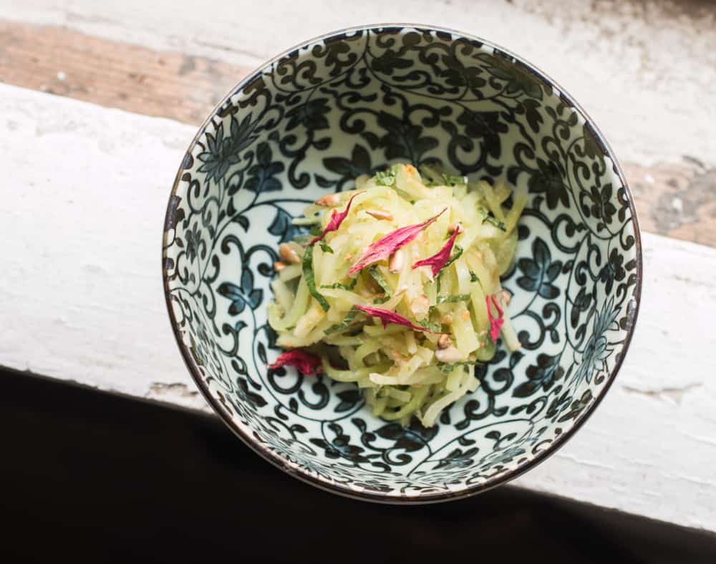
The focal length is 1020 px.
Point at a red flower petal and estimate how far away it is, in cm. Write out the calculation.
Pixel: (390, 244)
Endpoints: (348, 270), (447, 208)
Span in pixels = sqrt((447 - 348)^2 + (270 - 208)^2) = 117 px
Real span ≈ 3.7 cm
Distance = focal length * real span / span in pixels = 1020 * 3.7 / 117 = 32.3 cm
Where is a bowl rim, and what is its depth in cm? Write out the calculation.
Pixel: (419, 495)
Endpoints: (355, 499), (466, 33)
Span in pixels = sqrt((466 - 355)^2 + (499 - 33)^2) = 479 px
Real span ≈ 14.3 cm
Distance = focal length * real span / span in pixels = 1020 * 14.3 / 479 = 30.5 cm
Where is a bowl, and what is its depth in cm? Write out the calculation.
Pixel: (363, 135)
Endpoints: (213, 114), (599, 400)
Span in pixels = sqrt((599 - 213)^2 + (400 - 114)^2) = 480 px
Real span ≈ 16.3 cm
Distance = focal length * real span / span in pixels = 1020 * 16.3 / 480 = 34.6 cm
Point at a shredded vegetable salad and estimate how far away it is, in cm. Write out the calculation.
Pixel: (399, 287)
Endpoints: (311, 373), (500, 184)
Span in pixels = sqrt((500 - 311)^2 + (373 - 184)^2) = 267 px
Real span ≈ 8.8 cm
Distance = focal length * real span / span in pixels = 1020 * 8.8 / 267 = 33.6 cm
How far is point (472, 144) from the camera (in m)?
0.363
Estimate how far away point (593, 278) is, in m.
0.338
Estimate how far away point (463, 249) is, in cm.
33.3
